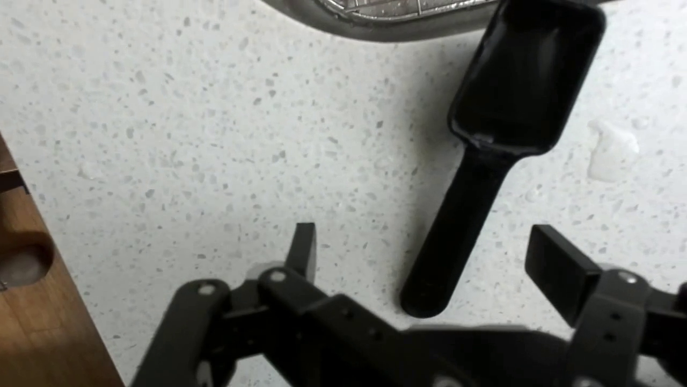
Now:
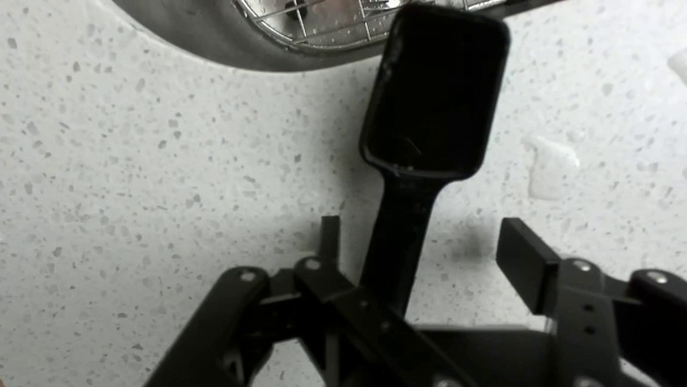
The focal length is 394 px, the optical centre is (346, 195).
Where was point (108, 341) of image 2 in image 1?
[186, 278]
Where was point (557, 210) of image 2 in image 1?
[611, 192]
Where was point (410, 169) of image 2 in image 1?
[490, 141]
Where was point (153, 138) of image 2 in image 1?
[249, 95]
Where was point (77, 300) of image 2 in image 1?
[162, 239]
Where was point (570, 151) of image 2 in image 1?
[632, 137]
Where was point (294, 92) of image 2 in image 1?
[385, 62]
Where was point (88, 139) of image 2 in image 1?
[189, 91]
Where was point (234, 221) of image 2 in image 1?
[314, 178]
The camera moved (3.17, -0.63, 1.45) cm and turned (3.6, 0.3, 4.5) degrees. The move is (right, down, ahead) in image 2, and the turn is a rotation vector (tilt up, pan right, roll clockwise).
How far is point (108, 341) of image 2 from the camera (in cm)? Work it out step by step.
Match in image 1: (186, 278)
Lens distortion: small
With the camera's turn undone = (186, 278) rotated by (-3.6, -0.3, -4.5) degrees = (189, 317)
Parallax in x = 189 - 108 = 81 px
Pixels from centre = 189 - 346 = -157 px
Depth = (focal length × move right - pixels from centre × move ahead) / parallax = (394 × 3.17 - (-157) × 1.45) / 81 = (1248.98 - (-227.65)) / 81 = 1476.63 / 81 = 18.2 cm
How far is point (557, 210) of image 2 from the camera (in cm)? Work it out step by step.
Match in image 1: (611, 192)
Lens distortion: small
With the camera's turn undone = (611, 192) rotated by (-3.6, -0.3, -4.5) degrees = (608, 196)
Parallax in x = 608 - 557 = 51 px
Pixels from centre = 608 - 346 = 262 px
Depth = (focal length × move right - pixels from centre × move ahead) / parallax = (394 × 3.17 - 262 × 1.45) / 51 = (1248.98 - 379.9) / 51 = 869.08 / 51 = 17.0 cm
